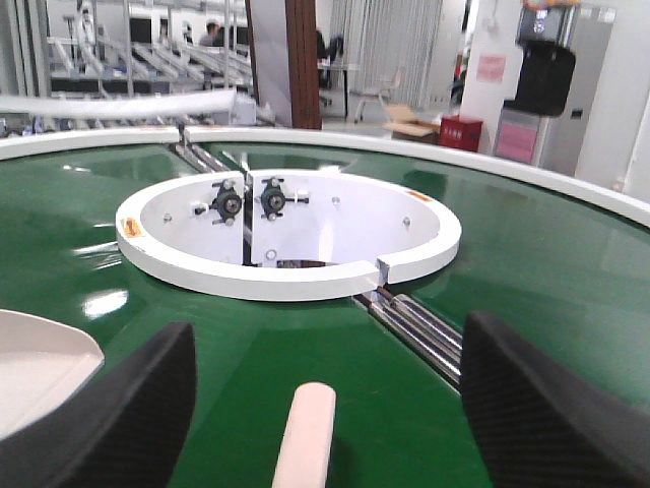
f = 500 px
Q: The point at [508, 212] is how far from the point at [455, 199], in centimetres?
A: 13.1 centimetres.
Q: Does the gap between the lens and the point at [508, 212] exceed 53 centimetres?
A: Yes.
Q: Report the point-to-point distance between the point at [20, 289] and the point at [210, 284]. Measure in centimetres.
A: 25.6 centimetres.
Q: From the camera's point of view, which is nearer: the point at [179, 153] or the point at [477, 236]?
A: The point at [477, 236].
Q: Am I right that the point at [210, 284] is closer to the camera than the point at [297, 57], or not?
A: Yes.
Q: If I'm looking through this camera, how far away is the point at [455, 199], in centimetres?
A: 125.6 centimetres.
